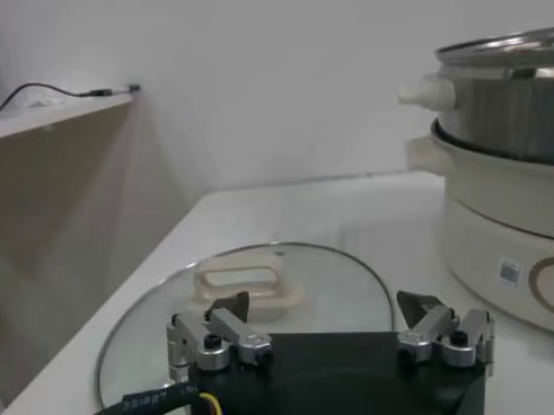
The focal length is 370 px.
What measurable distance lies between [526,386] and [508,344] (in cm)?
3.8

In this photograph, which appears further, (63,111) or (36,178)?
(36,178)

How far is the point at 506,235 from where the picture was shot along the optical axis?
0.279m

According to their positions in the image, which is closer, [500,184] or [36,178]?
[500,184]

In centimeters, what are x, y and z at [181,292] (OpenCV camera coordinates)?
(-11.1, 10.0, 44.2)

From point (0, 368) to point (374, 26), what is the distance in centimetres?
132.4

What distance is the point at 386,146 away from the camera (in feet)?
2.192

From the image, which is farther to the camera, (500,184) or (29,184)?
(29,184)

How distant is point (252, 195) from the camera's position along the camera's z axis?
70.2 centimetres

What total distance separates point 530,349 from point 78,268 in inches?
36.55

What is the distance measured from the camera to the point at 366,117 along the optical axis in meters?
0.657

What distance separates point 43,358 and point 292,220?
92.5 cm

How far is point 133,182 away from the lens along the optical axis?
79.5 cm

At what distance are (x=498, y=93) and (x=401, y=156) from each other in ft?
1.409

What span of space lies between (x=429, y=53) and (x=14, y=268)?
1046 millimetres

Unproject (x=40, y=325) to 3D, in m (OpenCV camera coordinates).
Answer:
(-0.623, 0.311, 1.016)

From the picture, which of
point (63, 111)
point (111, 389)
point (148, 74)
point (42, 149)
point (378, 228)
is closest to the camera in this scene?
point (111, 389)

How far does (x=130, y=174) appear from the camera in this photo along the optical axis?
78.9 cm

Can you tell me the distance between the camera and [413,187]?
606 mm

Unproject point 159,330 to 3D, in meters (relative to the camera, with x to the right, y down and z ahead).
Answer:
(-0.120, 0.127, 0.388)

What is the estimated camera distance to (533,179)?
244mm

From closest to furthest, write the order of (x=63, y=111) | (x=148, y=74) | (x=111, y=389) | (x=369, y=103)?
(x=111, y=389), (x=63, y=111), (x=369, y=103), (x=148, y=74)

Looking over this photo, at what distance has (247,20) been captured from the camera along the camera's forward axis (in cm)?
63.3
